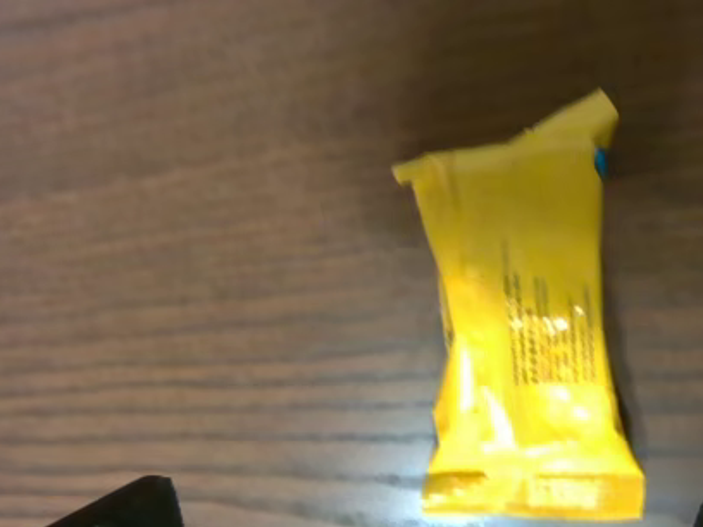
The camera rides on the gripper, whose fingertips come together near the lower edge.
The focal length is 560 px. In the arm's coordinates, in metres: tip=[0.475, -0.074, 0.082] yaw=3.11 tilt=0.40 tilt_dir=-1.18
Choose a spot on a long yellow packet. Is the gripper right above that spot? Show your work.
Long yellow packet: pixel (535, 458)
Where the gripper would land: (468, 409)
Offset right in the image ≈ 0.018 m
Offset up in the image ≈ -0.014 m
Image right, in the arm's axes = (cos(yaw), sin(yaw)) = (cos(3.11), sin(3.11)) = (-1.000, 0.032)
Image up, in the arm's axes = (-sin(yaw), cos(yaw)) = (-0.032, -1.000)
Move = offset right × image right + offset up × image up = 0.018 × (-1.000, 0.032) + (-0.014) × (-0.032, -1.000) = (-0.018, 0.015) m
Target = tip + move = (0.475, -0.074) + (-0.018, 0.015) = (0.457, -0.059) m
Length of the move = √((-0.018)² + 0.015²) = 0.023 m
Lined up (within 0.02 m)? 0.023 ≥ 0.02, so no
